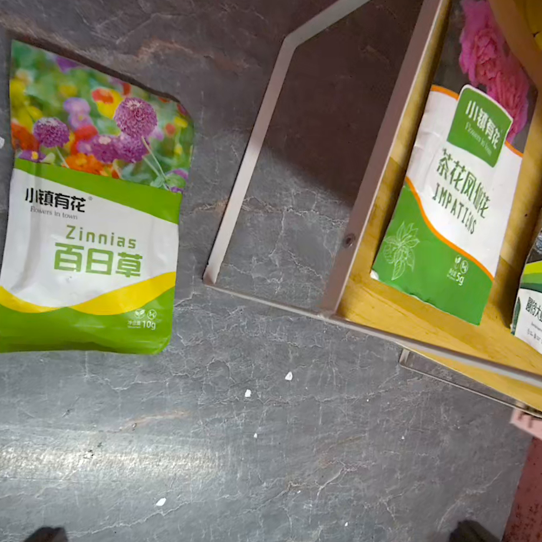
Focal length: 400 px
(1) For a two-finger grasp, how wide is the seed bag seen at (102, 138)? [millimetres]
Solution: 110mm
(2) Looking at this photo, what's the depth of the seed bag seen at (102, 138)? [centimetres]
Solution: 26.7cm
